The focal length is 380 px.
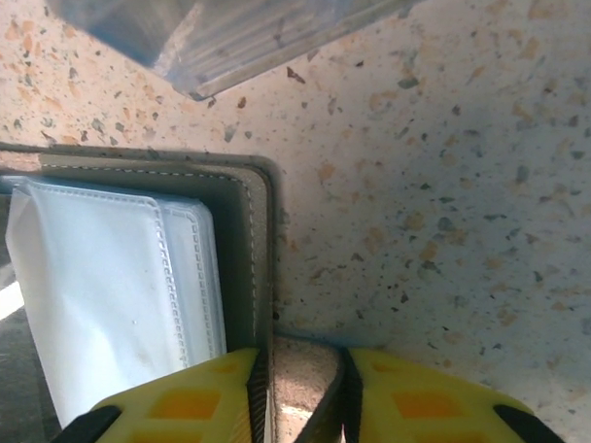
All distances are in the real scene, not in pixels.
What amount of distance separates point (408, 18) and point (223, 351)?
3.12 inches

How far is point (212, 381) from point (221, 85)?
0.06 m

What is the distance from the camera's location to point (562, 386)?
3.13 inches

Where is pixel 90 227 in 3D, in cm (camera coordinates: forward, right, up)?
(8.6, -4.7, -0.1)

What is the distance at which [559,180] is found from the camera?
0.07 m

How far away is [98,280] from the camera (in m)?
0.09

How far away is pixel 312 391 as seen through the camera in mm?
98

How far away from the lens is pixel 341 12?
67 millimetres

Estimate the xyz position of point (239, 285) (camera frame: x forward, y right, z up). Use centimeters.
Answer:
(8.9, -1.3, -1.5)

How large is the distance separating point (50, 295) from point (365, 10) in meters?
0.10

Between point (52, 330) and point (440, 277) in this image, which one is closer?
point (440, 277)

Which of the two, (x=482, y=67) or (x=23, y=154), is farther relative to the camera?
(x=23, y=154)

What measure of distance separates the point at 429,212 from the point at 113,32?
2.92 inches

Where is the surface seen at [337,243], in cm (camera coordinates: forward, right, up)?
(8.2, 0.9, -0.5)

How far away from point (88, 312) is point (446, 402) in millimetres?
85

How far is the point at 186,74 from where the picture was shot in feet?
0.26

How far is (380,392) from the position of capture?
0.218ft

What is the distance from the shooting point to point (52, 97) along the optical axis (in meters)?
0.09

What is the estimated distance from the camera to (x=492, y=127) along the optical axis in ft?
0.22

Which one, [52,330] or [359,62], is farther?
[52,330]

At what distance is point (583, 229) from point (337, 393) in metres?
0.06

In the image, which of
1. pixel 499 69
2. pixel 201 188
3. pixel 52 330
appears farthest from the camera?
pixel 52 330

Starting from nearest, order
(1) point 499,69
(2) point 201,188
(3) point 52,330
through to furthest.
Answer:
(1) point 499,69 < (2) point 201,188 < (3) point 52,330
